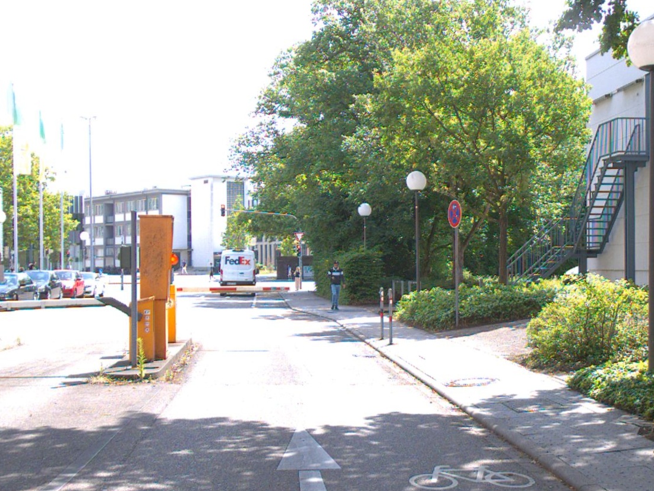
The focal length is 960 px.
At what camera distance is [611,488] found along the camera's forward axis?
247 inches

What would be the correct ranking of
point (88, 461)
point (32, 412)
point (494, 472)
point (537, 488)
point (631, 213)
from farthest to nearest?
point (631, 213)
point (32, 412)
point (88, 461)
point (494, 472)
point (537, 488)

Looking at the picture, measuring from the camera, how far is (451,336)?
20000 mm

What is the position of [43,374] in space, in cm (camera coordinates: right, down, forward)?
(-395, 172, 1361)

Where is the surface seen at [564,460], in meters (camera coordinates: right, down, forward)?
(1.79, 1.55, 7.14)

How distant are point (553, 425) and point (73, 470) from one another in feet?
14.0

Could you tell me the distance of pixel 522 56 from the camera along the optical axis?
24.2 m

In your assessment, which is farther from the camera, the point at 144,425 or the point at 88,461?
the point at 144,425

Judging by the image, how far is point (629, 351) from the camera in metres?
13.2

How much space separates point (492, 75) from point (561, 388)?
13.3 m

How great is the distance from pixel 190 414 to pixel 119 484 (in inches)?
120

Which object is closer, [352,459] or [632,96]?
[352,459]

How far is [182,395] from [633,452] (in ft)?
18.3

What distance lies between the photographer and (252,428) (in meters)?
8.88

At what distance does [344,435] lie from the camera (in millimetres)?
8525

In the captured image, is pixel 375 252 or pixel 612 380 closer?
pixel 612 380

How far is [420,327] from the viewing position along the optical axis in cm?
2346

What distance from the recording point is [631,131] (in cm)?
2776

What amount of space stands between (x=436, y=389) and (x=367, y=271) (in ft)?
86.1

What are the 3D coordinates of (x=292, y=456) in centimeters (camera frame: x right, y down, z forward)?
(-27, 158, 752)

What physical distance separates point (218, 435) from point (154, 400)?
2.41m

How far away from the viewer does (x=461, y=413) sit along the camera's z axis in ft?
32.8

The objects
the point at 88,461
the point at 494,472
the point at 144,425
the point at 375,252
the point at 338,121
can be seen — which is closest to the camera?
the point at 494,472
